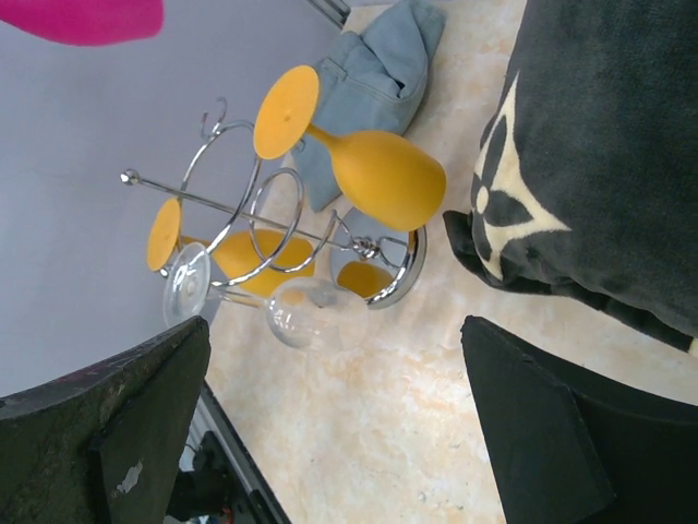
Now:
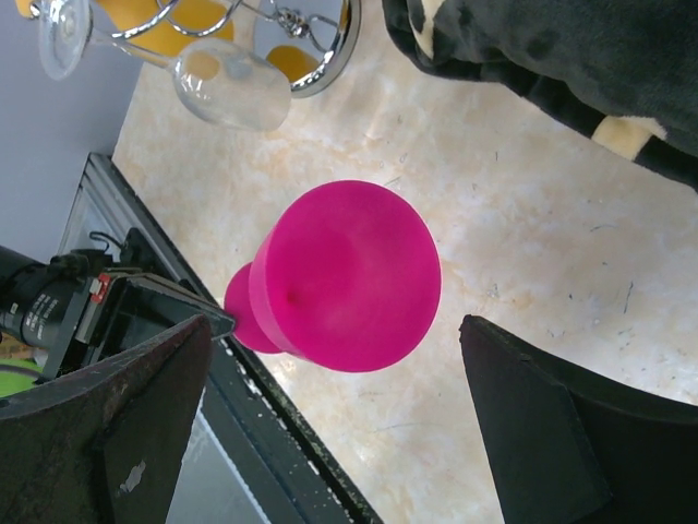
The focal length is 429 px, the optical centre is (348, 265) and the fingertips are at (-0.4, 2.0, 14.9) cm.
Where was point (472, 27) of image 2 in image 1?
[540, 261]
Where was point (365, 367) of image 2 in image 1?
out of view
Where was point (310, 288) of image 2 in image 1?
out of view
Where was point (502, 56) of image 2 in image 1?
[573, 281]
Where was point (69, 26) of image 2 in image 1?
[190, 287]
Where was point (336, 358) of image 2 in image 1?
out of view
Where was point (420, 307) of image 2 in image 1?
out of view
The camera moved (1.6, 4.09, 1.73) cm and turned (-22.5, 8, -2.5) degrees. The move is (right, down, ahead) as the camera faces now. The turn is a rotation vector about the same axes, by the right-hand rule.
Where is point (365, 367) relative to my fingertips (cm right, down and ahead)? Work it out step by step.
Match in image 1: out of view, so can't triangulate
Estimated depth ≈ 17.5 cm
Right of the camera = (x - centre x) · depth / focal length = (365 - 348) · 17.5 / 429 = 0.7 cm
Down from the camera = (y - centre y) · depth / focal length = (367 - 265) · 17.5 / 429 = 4.2 cm
From the fingertips = (right, down, depth) - fingertips = (0.7, 4.2, 17.5) - (-0.4, 2.0, 14.9) = (1.1, 2.2, 2.6) cm
Between the fingers? no
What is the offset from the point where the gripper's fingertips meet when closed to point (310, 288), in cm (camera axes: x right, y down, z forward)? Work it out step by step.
Match in image 1: out of view, so can't triangulate
Estimated depth ≈ 18.2 cm
Right of the camera = (x - centre x) · depth / focal length = (310 - 348) · 18.2 / 429 = -1.6 cm
Down from the camera = (y - centre y) · depth / focal length = (288 - 265) · 18.2 / 429 = 1.0 cm
From the fingertips = (right, down, depth) - fingertips = (-1.6, 1.0, 18.2) - (-0.4, 2.0, 14.9) = (-1.2, -1.0, 3.3) cm
Between the fingers? no
